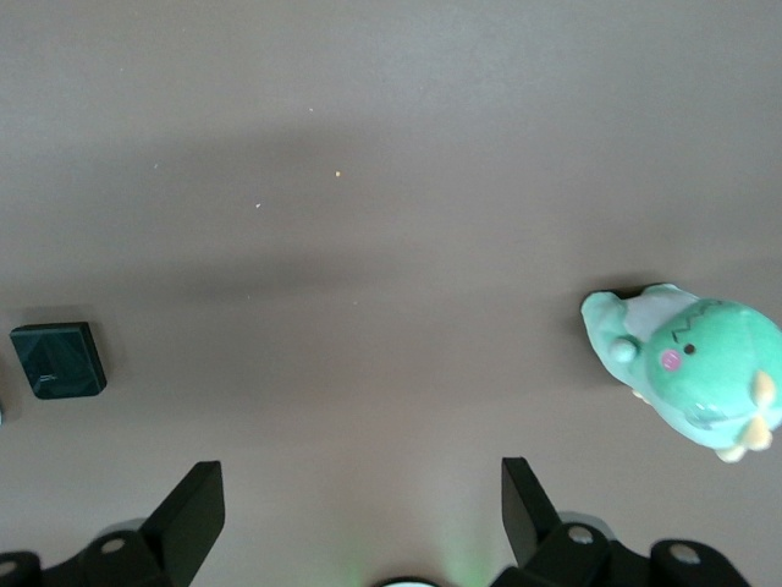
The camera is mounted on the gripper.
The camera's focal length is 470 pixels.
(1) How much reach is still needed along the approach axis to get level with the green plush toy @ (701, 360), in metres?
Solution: 0.189 m or so.
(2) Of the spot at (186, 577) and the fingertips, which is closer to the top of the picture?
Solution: The fingertips are nearer the top of the picture than the spot at (186, 577).
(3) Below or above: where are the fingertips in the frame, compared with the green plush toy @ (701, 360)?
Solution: In the frame, the fingertips are below the green plush toy @ (701, 360).
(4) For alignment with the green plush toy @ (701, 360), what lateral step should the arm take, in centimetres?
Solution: It comes to 24.6 cm to the right.
